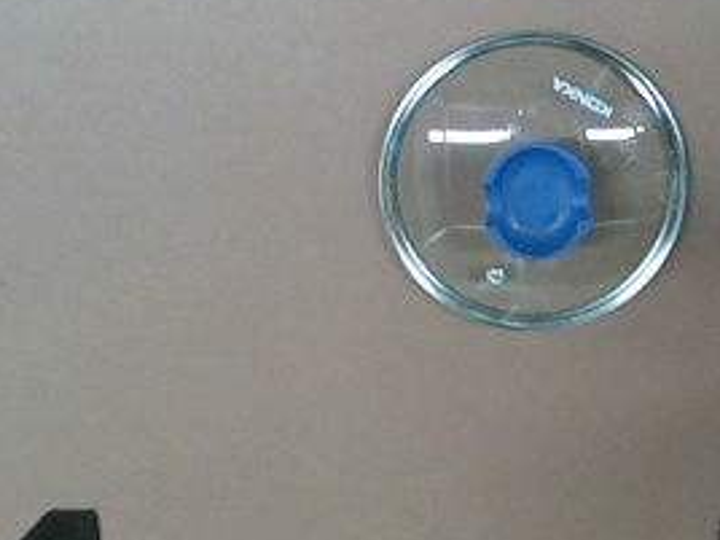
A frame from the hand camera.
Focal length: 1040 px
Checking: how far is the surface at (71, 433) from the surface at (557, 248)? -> approximately 323 mm
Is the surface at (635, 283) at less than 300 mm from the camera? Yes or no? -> no
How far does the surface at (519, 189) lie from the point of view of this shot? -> approximately 530 mm
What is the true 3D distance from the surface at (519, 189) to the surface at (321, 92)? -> approximately 130 mm
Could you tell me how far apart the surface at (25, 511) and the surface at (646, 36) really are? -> approximately 471 mm
